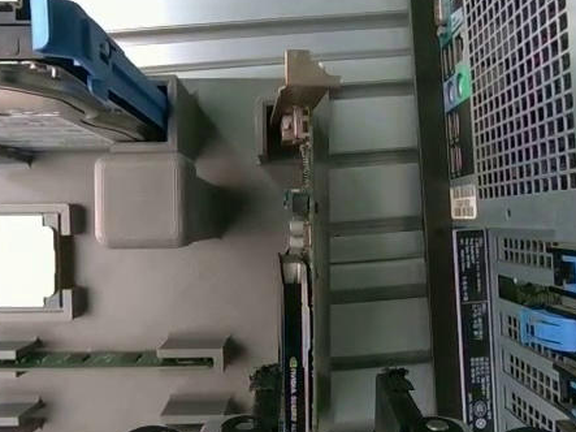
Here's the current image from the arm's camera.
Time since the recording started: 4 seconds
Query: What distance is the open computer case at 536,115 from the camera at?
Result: roughly 18.2 cm
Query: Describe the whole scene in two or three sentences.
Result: A grey tray with moulded slots holds several computer parts, including a graphics card standing on edge and a hard drive with a blue bracket. On the right is a metal computer case with a perforated panel and a row of ports. The tips of a gripper show at the bottom edge.
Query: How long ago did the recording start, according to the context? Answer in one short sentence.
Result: The recording started 4 seconds ago.
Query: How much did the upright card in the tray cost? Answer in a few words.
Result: Can't tell from the photo.
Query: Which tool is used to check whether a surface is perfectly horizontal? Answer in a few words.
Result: A spirit level.
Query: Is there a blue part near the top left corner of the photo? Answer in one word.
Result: Yes
